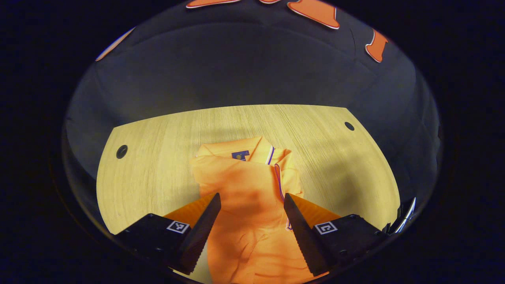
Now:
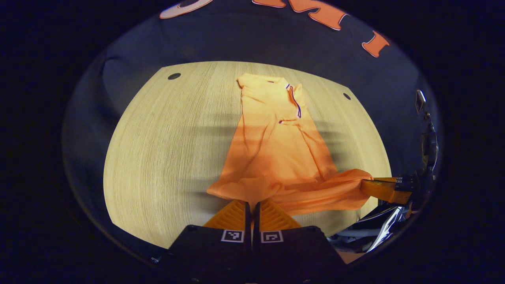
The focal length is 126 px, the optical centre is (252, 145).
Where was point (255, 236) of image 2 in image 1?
on the gripper
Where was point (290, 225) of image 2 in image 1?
on the gripper
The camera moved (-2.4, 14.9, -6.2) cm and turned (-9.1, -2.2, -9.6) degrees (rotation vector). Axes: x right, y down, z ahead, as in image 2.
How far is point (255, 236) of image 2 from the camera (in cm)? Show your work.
In image 1: it moves with the camera, so can't triangulate
Estimated depth ≈ 7.0 cm
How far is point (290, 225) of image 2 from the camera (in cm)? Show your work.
In image 1: it moves with the camera, so can't triangulate
Estimated depth ≈ 8.3 cm
